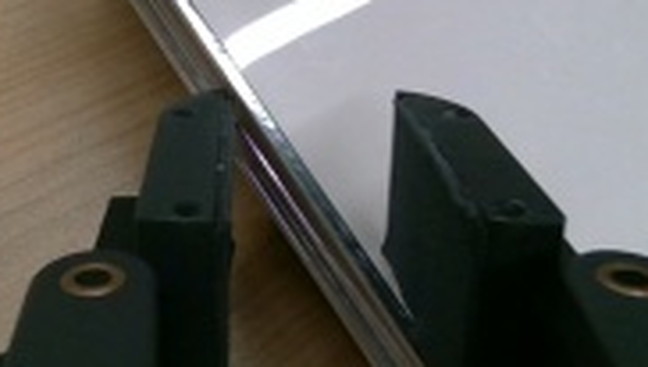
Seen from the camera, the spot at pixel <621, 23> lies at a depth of 0.160 m.
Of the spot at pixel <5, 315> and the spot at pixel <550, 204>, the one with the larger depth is the spot at pixel <5, 315>.
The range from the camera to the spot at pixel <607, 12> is 0.160 m.
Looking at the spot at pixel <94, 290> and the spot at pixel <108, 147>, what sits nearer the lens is the spot at pixel <94, 290>.
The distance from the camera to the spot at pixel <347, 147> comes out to 0.125 m.
